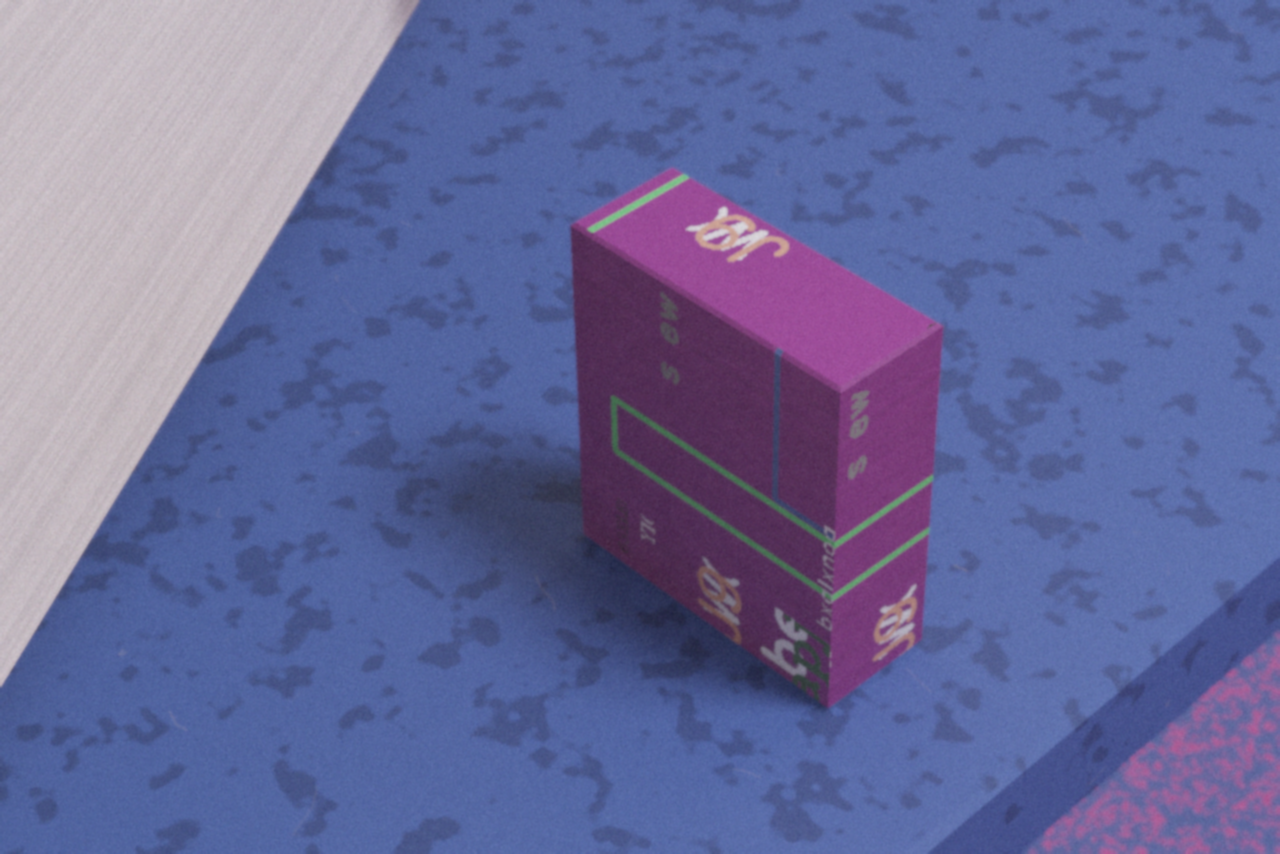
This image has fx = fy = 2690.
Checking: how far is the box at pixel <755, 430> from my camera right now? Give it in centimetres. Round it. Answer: That's 50 cm.
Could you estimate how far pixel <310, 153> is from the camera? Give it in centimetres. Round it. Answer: I'd say 45 cm.
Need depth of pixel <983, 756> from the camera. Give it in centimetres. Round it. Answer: It's about 52 cm away.
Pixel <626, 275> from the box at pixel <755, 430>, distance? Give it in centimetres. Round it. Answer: Close to 4 cm.
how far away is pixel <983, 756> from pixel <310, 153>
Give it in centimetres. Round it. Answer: roughly 18 cm
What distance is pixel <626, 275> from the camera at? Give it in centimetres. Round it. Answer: It's 51 cm away.
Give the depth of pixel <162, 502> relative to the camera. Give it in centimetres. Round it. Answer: 58 cm.
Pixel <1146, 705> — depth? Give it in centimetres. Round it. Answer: That's 54 cm.
